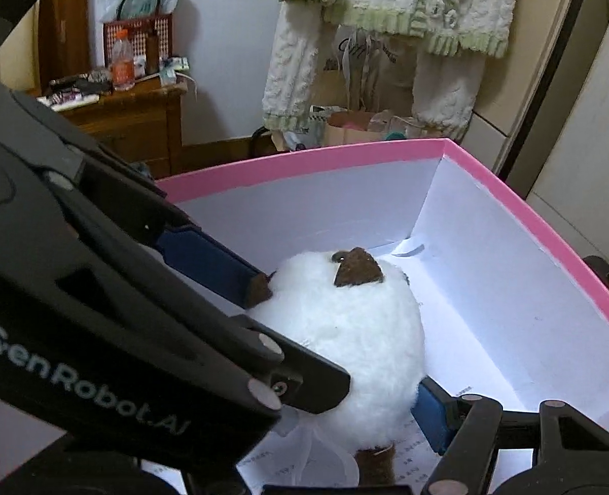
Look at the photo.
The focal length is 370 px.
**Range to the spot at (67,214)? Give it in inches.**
Maybe 2.7 in.

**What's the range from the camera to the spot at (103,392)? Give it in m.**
That's 0.046 m.

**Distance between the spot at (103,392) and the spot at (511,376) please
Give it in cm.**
~25.7 cm

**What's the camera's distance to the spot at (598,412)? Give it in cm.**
The spot at (598,412) sits about 15.5 cm away.

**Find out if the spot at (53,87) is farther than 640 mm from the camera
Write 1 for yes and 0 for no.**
1

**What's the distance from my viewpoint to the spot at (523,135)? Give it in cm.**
The depth is 55.8 cm.

